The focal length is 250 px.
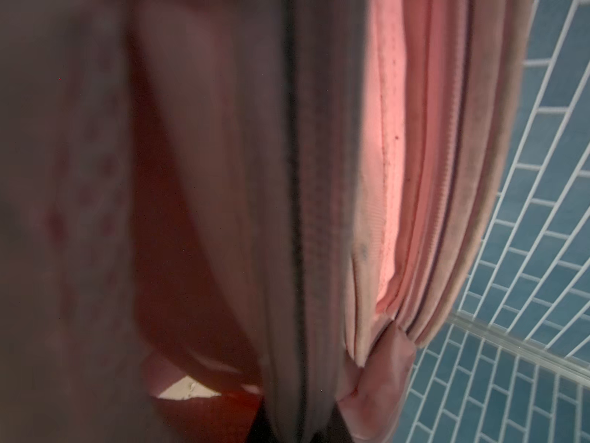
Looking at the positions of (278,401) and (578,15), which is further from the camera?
(578,15)

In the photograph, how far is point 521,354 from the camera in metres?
0.66

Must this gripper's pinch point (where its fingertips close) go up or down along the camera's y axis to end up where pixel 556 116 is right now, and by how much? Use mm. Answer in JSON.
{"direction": "up", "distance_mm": 211}

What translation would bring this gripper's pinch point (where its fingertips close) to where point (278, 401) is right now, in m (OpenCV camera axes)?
(-0.003, -0.014, -0.028)

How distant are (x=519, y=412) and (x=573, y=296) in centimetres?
29.9

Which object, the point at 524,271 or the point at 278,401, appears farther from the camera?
the point at 524,271

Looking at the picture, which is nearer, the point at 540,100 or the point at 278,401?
the point at 278,401

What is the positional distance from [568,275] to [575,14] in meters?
0.44

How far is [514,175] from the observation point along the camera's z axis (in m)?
0.48

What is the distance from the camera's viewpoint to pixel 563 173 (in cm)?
43.4

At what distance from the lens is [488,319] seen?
27.87 inches

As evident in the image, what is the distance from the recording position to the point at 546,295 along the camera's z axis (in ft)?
1.84

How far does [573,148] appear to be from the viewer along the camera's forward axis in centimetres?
41.1

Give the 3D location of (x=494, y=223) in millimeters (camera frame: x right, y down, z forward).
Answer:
(442, 7, 550)

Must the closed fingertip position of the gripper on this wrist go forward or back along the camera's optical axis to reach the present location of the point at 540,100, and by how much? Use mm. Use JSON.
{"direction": "forward", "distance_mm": 319}

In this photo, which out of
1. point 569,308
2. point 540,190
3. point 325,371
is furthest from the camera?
point 569,308

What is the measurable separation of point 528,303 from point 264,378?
81.2 centimetres

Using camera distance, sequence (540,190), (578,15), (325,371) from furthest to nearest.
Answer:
(540,190), (578,15), (325,371)

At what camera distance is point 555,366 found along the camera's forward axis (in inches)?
24.53

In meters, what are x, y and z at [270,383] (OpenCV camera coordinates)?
(-0.006, 0.040, 0.062)

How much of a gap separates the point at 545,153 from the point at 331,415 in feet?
1.90

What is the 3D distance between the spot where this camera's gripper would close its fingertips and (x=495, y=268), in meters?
0.72

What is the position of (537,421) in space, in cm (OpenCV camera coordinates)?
(58.6, 44.8, 55.9)

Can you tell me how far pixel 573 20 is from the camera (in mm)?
353

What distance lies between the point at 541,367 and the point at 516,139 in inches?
23.47

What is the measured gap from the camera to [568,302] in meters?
0.54

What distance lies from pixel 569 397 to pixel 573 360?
84 mm
